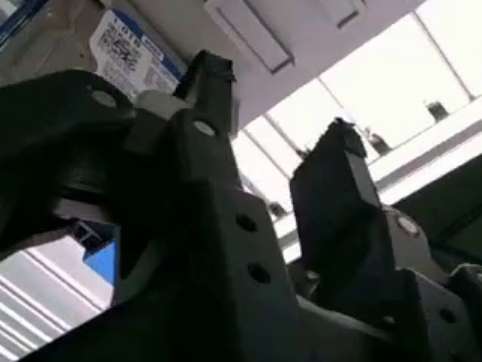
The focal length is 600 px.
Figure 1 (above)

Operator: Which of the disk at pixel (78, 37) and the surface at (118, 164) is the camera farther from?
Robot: The disk at pixel (78, 37), it's more distant.
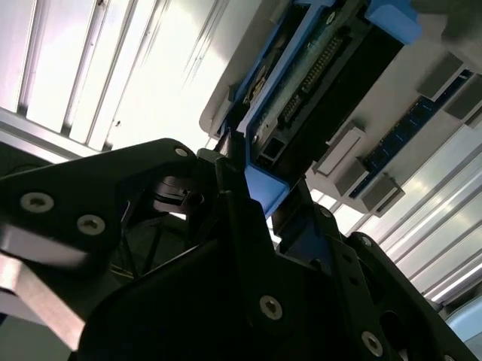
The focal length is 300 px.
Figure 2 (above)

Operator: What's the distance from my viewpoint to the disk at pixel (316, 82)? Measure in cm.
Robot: It's 10.5 centimetres away.
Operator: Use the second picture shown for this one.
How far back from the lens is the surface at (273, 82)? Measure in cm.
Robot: Approximately 13.6 centimetres.
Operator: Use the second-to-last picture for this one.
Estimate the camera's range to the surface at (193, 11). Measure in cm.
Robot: 31.0 centimetres.
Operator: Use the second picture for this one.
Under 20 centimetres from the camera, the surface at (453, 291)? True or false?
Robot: false
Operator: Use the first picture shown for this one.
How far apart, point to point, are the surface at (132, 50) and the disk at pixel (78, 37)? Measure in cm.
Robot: My estimate is 4.0 centimetres.
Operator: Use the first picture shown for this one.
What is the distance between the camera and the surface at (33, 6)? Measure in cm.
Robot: I'd estimate 23.4 centimetres.
